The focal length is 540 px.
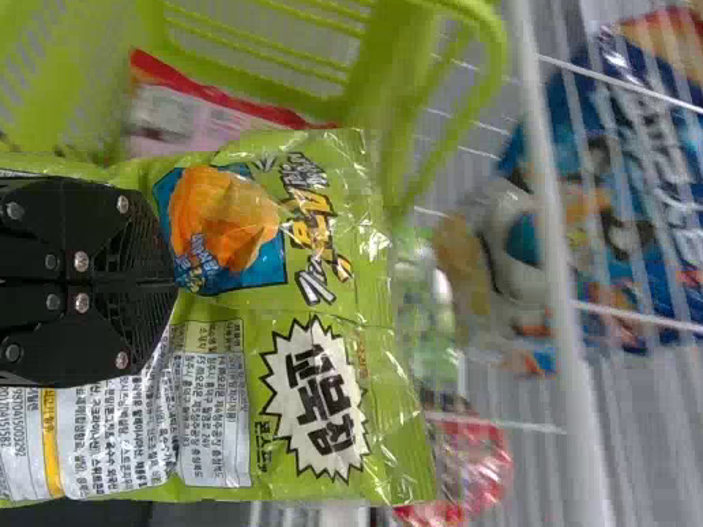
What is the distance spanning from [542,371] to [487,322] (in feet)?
0.228

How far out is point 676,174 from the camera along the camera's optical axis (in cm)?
39.1

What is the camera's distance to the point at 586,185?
43.5 cm

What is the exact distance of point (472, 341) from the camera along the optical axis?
511 mm

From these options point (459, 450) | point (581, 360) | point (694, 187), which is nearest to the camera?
point (581, 360)

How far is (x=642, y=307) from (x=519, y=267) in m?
0.106

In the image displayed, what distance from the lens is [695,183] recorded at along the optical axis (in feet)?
1.266

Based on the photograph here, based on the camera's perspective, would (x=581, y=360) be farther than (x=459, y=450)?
No

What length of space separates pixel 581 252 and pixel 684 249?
74 mm

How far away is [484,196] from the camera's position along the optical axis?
1.711 feet

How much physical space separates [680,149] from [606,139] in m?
0.054

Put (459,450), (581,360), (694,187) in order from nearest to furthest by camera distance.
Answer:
1. (581,360)
2. (694,187)
3. (459,450)

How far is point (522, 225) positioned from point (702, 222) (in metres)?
0.137

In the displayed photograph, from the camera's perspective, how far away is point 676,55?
0.420 meters

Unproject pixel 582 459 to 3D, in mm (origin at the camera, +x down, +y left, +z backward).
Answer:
(76, -89, -204)

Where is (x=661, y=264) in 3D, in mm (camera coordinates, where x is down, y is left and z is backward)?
(1, -222, -381)

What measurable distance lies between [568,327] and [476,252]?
0.287m

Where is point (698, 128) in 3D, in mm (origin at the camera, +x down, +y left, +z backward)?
(-100, -255, -393)

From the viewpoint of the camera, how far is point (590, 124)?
1.447 ft

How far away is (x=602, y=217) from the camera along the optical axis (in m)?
0.418

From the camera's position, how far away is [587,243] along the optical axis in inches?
16.76
